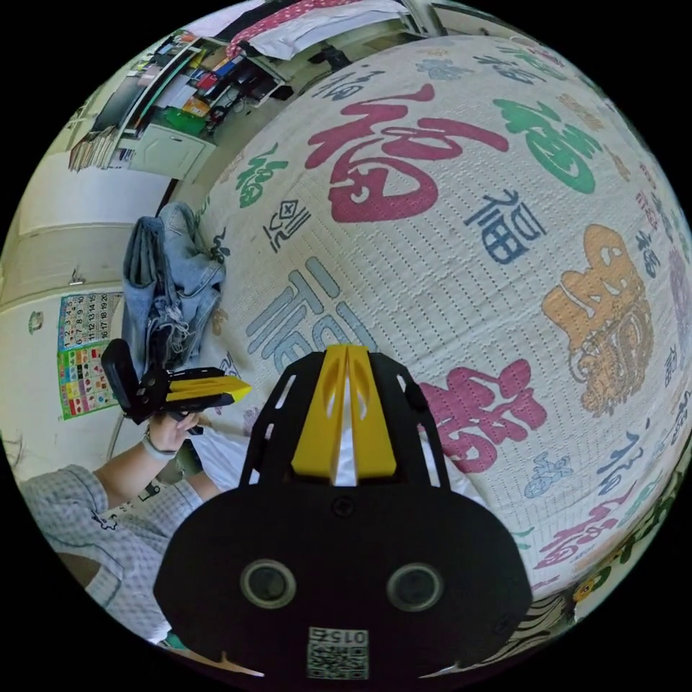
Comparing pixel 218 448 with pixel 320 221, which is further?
pixel 218 448

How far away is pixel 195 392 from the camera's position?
18.5 centimetres

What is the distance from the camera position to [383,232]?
16.0 cm

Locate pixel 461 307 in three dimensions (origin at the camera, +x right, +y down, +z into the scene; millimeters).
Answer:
(93, -34, 144)

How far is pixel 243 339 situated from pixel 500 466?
13.14 inches

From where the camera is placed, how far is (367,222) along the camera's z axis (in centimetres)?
16.4

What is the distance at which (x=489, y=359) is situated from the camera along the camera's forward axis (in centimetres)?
13.9

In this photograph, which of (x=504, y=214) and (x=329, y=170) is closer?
(x=504, y=214)

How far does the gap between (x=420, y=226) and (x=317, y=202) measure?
11.3 cm

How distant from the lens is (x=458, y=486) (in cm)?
16.1

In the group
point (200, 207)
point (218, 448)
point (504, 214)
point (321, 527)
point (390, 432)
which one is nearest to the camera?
point (321, 527)

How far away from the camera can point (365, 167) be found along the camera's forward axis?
0.502ft

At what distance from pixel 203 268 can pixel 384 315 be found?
0.247 metres

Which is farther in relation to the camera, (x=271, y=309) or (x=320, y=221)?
(x=271, y=309)

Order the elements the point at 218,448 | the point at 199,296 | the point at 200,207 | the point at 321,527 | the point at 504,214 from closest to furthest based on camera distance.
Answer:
the point at 321,527 < the point at 504,214 < the point at 199,296 < the point at 200,207 < the point at 218,448

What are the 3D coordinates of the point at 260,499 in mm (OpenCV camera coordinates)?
(-23, 41, 44)

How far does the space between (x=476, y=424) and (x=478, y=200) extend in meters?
0.192

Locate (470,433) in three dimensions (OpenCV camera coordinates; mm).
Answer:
(112, 74, 152)

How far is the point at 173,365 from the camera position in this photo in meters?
0.299

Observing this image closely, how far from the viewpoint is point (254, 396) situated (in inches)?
10.41

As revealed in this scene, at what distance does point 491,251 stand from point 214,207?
411mm

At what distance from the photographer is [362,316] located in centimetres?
18.1

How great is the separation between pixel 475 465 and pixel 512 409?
0.064m
